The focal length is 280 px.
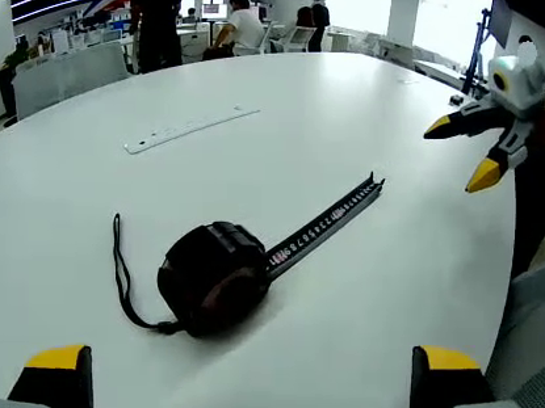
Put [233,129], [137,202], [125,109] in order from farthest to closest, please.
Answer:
1. [125,109]
2. [233,129]
3. [137,202]

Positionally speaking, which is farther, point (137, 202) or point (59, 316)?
point (137, 202)

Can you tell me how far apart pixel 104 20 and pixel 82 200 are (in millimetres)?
5541

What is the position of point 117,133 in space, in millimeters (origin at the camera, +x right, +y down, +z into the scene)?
(-333, -160, 524)

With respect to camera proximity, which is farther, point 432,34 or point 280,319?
point 432,34

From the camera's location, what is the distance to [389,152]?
20.87 inches

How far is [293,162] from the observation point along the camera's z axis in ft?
1.508

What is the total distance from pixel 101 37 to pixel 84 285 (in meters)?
5.496

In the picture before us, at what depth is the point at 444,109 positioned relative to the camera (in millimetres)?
944

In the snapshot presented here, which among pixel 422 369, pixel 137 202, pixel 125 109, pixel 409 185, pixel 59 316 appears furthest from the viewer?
pixel 125 109

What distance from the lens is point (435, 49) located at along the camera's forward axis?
392.8 centimetres

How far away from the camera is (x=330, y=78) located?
0.987 m

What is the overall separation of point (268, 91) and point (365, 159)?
407 mm

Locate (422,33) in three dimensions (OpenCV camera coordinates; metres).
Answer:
(2.802, -3.271, 3.949)

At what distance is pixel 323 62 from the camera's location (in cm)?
127.1

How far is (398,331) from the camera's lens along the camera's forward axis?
238 mm

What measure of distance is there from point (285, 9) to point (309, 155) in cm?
632.3

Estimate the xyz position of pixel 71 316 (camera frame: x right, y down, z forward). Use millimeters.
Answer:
(-207, 112, 214)

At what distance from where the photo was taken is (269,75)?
925 millimetres

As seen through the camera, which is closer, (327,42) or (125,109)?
(125,109)

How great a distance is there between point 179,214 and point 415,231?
0.323m

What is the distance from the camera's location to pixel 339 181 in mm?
428

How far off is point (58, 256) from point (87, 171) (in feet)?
0.639
